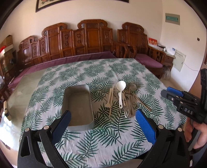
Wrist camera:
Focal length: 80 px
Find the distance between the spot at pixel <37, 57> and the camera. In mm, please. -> About 1038 mm from the camera.
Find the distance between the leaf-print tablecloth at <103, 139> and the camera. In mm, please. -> About 237 mm from the camera.
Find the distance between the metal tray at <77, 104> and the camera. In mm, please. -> About 350 mm from the camera.
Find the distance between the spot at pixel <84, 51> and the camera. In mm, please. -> About 1234 mm from the camera.
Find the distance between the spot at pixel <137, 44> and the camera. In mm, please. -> About 1325 mm from the camera.
